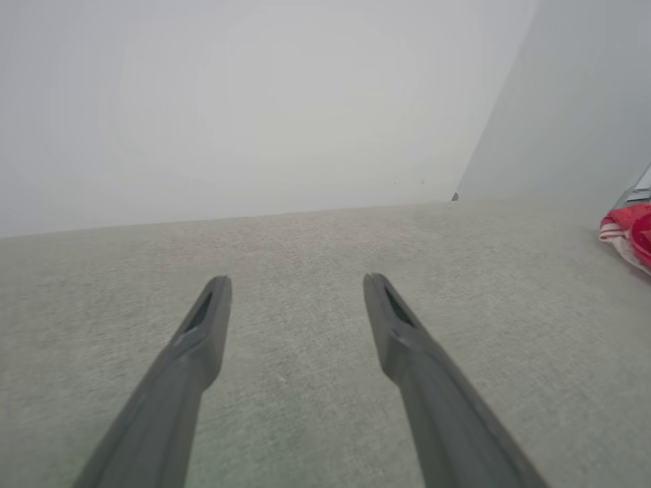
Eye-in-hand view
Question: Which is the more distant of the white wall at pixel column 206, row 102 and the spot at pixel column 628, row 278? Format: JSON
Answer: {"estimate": "white wall at pixel column 206, row 102"}

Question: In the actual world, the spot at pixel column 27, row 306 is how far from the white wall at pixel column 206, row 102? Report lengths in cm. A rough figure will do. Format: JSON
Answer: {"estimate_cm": 29}

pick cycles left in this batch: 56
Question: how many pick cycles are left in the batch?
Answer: There are 56 pick cycles left.

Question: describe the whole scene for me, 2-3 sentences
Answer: A gripper's two dark grey fingers reach in from the bottom over a speckled grey surface that's mostly empty. Plain pale walls meet in a corner toward the right, with a tiny dark bit near it. A red and white item, which looks like cloth, is cut off by the right edge.

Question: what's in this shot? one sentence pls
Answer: Two dark gripper fingers point out over a mostly bare grey surface with pale walls behind it and a red and white item at the right edge.

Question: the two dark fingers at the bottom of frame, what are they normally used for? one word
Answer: Gripping

